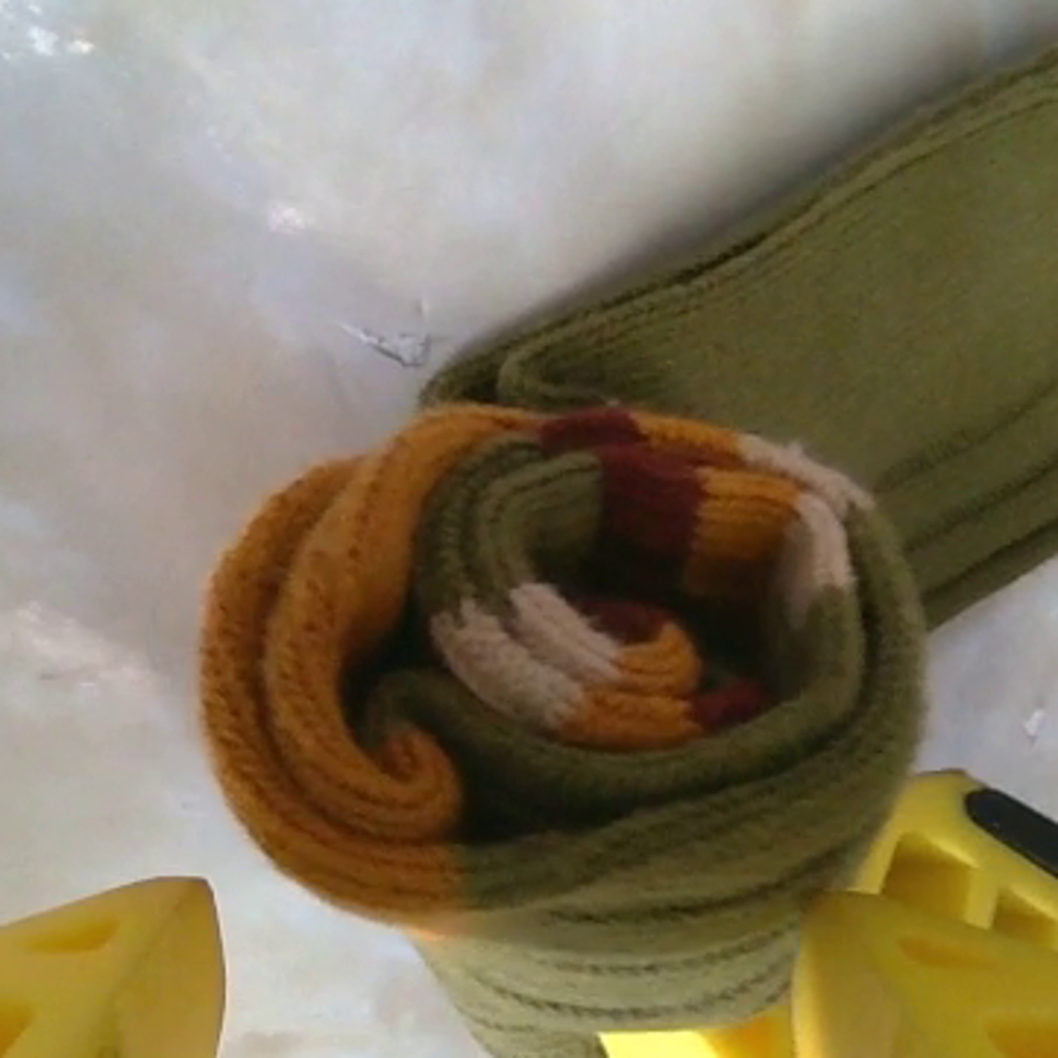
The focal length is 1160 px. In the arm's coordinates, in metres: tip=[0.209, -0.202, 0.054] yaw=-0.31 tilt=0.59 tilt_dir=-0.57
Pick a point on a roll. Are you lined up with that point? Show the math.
Roll: pixel (578, 660)
Where the gripper would land: (295, 655)
Offset right in the image ~ 0.008 m
Offset up in the image ~ 0.026 m
Image right, in the arm's axes = (cos(yaw), sin(yaw)) = (cos(-0.31), sin(-0.31)) = (0.952, -0.305)
Image up, in the arm's axes = (-sin(yaw), cos(yaw)) = (0.305, 0.952)
Move = offset right * image right + offset up * image up = 0.008 * (0.952, -0.305) + 0.026 * (0.305, 0.952) = (0.016, 0.022) m
Target = tip + move = (0.209, -0.202) + (0.016, 0.022) = (0.225, -0.180) m
Length of the move = sqrt(0.016**2 + 0.022**2) = 0.027 m
Lined up (within 0.02 m)? 0.027 >= 0.02, so no
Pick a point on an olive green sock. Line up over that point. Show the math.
Olive green sock: pixel (959, 309)
Where the gripper would land: (295, 655)
Offset right in the image ~ 0.082 m
Offset up in the image ~ 0.025 m
Image right, in the arm's axes = (cos(yaw), sin(yaw)) = (cos(-0.31), sin(-0.31)) = (0.952, -0.305)
Image up, in the arm's axes = (-sin(yaw), cos(yaw)) = (0.305, 0.952)
Move = offset right * image right + offset up * image up = 0.082 * (0.952, -0.305) + 0.025 * (0.305, 0.952) = (0.086, -0.001) m
Target = tip + move = (0.209, -0.202) + (0.086, -0.001) = (0.295, -0.203) m
Length of the move = sqrt(0.086**2 + (-0.001)**2) = 0.086 m
Lined up already (within 0.02 m)? 0.086 >= 0.02, so no
